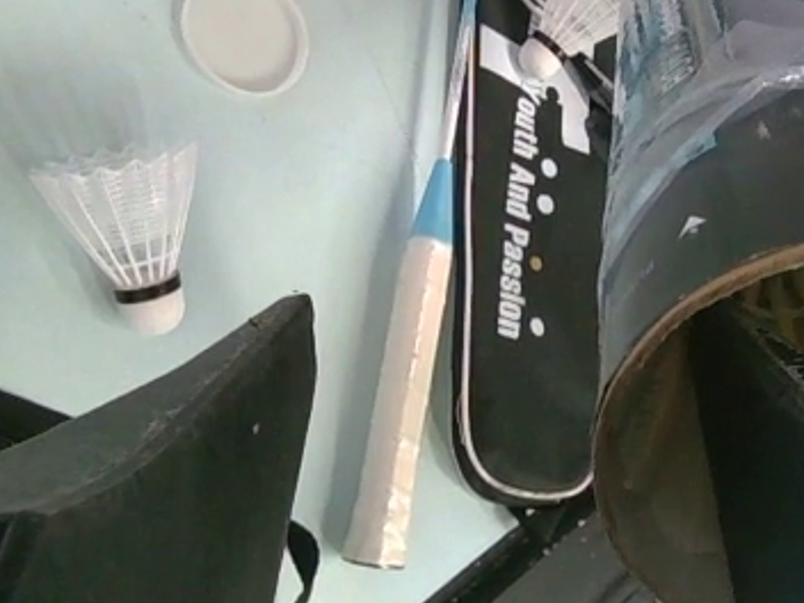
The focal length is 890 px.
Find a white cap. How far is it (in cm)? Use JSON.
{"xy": [243, 28], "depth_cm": 44.0}
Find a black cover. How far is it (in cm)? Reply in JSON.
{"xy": [540, 224], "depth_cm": 53.7}
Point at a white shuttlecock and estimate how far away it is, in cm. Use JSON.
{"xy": [117, 224], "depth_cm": 34.2}
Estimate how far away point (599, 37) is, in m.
0.58
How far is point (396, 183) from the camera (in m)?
0.49
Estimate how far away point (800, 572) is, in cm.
9.5
